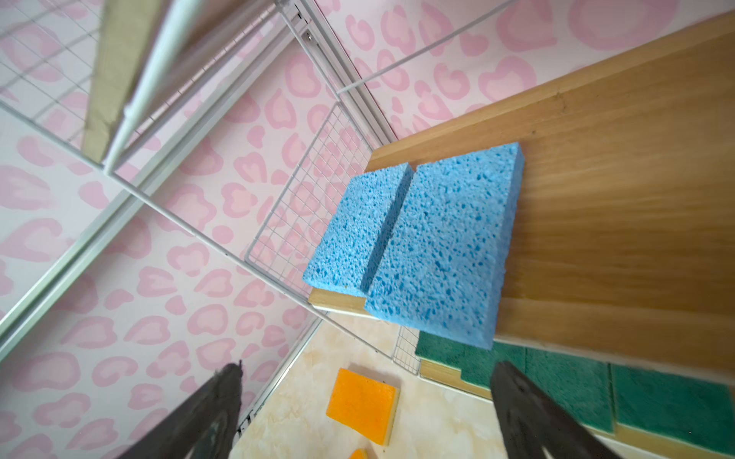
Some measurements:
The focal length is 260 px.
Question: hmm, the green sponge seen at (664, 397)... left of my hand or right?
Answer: right

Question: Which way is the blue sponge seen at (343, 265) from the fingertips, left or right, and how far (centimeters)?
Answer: left by 1.6 centimeters

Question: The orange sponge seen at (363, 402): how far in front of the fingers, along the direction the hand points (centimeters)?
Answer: around 18.2 centimeters

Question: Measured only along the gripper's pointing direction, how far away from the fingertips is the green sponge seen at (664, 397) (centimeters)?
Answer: around 7.4 centimeters

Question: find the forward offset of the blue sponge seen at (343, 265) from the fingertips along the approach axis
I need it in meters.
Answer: around 0.114 meters

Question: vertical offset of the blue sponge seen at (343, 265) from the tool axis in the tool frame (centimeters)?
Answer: down by 3.0 centimeters

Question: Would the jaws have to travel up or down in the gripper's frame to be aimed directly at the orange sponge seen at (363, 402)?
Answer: down

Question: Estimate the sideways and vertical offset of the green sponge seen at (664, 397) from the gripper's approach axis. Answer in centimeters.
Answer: right by 26.2 centimeters / down by 13.4 centimeters

